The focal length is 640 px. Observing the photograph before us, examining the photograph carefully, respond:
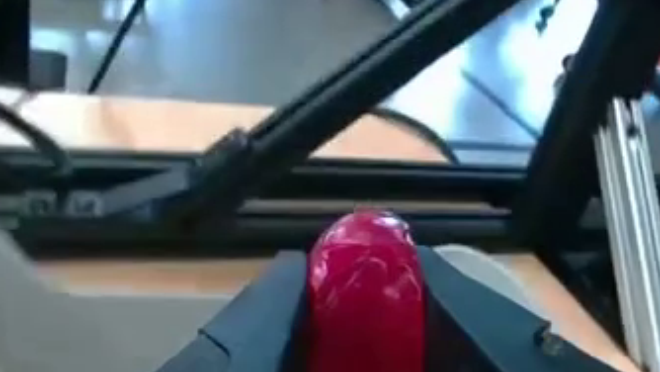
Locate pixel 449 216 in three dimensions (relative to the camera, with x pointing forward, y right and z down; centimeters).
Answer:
(36.9, 6.7, 1.7)

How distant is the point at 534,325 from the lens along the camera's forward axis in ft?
0.258

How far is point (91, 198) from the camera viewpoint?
11.12 inches

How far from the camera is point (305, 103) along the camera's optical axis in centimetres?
28.7

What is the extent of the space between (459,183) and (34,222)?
239mm

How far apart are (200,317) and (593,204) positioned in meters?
0.259

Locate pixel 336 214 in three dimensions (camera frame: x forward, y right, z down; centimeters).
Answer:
(33.8, 0.3, 1.5)

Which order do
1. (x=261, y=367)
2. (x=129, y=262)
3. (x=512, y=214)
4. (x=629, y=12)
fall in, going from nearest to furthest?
1. (x=261, y=367)
2. (x=129, y=262)
3. (x=629, y=12)
4. (x=512, y=214)

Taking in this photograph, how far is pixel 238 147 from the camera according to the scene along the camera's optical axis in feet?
0.942

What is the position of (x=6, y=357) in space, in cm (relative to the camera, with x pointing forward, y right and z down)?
(19.1, -9.9, 5.3)

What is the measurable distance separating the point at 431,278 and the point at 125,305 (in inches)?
5.22

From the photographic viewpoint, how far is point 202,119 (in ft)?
1.348

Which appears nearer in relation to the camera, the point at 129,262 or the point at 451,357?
the point at 451,357

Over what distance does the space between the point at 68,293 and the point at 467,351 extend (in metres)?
0.149

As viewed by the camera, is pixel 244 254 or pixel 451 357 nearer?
pixel 451 357

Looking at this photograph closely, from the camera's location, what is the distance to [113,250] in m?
0.295

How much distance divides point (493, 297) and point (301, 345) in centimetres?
2.7

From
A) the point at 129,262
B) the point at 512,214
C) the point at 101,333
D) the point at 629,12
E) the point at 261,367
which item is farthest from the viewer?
the point at 512,214

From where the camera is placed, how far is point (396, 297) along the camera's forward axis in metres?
0.089

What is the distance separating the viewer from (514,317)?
0.081 metres

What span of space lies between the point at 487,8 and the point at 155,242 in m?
0.183

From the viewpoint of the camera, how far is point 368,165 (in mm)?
372

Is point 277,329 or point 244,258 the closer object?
point 277,329
